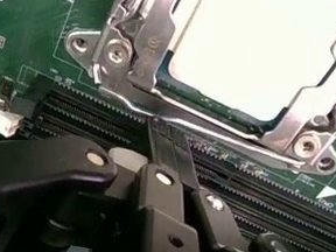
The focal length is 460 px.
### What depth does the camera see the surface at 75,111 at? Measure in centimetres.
It's 15.9 centimetres away.

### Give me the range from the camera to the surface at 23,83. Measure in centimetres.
Around 16.0 centimetres.

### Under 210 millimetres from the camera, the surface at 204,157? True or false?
true

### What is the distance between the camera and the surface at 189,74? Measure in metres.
Approximately 0.146 metres.

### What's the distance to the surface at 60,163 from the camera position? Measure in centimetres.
About 10.4 centimetres from the camera.

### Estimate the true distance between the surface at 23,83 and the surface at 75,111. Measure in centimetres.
Around 2.1 centimetres.

